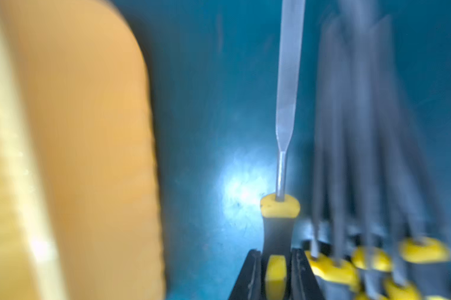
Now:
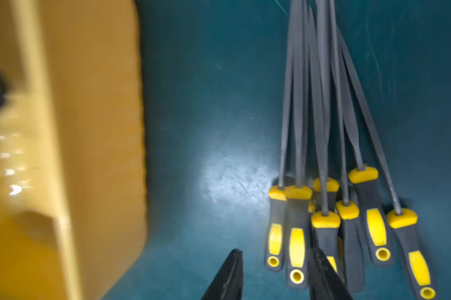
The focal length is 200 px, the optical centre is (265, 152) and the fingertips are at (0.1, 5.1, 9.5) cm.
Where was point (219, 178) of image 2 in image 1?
[240, 237]
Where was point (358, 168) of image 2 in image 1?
[416, 241]
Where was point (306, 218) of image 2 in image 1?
out of view
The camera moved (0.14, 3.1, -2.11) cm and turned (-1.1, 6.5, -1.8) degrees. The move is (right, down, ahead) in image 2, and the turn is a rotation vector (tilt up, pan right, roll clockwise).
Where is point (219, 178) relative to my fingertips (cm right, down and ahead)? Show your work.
Same point in image 1: (240, 237)
Lens distortion: small
Corrected for the turn = (240, 237) rotated by (1.1, -6.5, 1.8) degrees = (214, 233)
Parallax in y = 233 - 178 = 55 px
Pixels from centre = 233 - 152 = 81 px
Depth = (focal length · move down - pixels from centre · move ahead) / parallax = (200 · 3.1 - 81 · (-2.11)) / 55 = (620 - (-170.91)) / 55 = 790.91 / 55 = 14.4 cm
Right of the camera = (x - centre x) · depth / focal length = (219 - 265) · 14.4 / 200 = -3.3 cm
Down from the camera = (y - centre y) · depth / focal length = (178 - 152) · 14.4 / 200 = 1.9 cm
From the fingertips = (right, down, depth) - fingertips = (-3.3, 1.9, 14.4) - (0.1, 5.1, 9.5) = (-3.4, -3.2, 4.9) cm
Between the fingers? no
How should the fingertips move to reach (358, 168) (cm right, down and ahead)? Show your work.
Same point in image 1: (416, 241)
Lens distortion: small
Corrected for the turn = (416, 241) rotated by (1.1, -6.5, 1.8) degrees = (380, 234)
Parallax in y = 234 - 168 = 66 px
Pixels from centre = 234 - 152 = 82 px
Depth = (focal length · move down - pixels from centre · move ahead) / parallax = (200 · 3.1 - 82 · (-2.11)) / 66 = (620 - (-173.02)) / 66 = 793.02 / 66 = 12.0 cm
Right of the camera = (x - centre x) · depth / focal length = (358 - 265) · 12.0 / 200 = 5.6 cm
Down from the camera = (y - centre y) · depth / focal length = (168 - 152) · 12.0 / 200 = 1.0 cm
From the fingertips = (right, down, depth) - fingertips = (5.6, 1.0, 12.0) - (0.1, 5.1, 9.5) = (5.5, -4.1, 2.5) cm
Between the fingers? no
